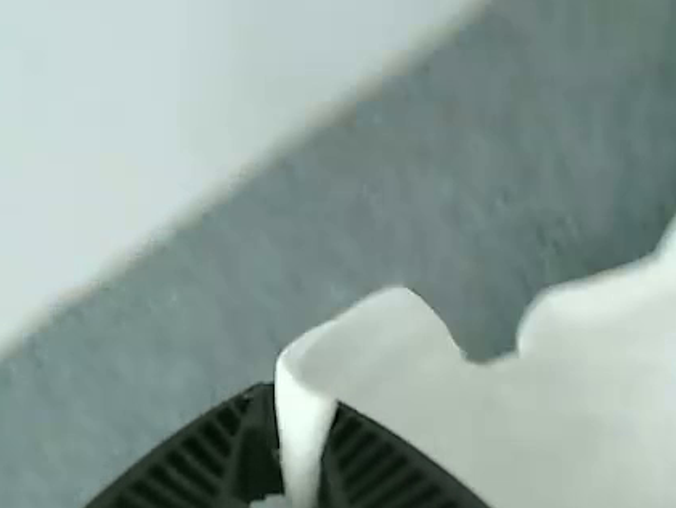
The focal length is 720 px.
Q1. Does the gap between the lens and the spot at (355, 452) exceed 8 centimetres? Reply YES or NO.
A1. YES

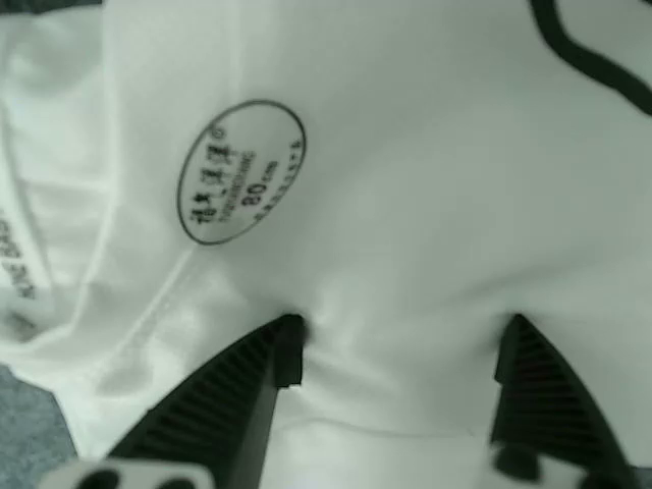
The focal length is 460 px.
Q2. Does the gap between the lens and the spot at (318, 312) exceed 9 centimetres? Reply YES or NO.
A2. YES

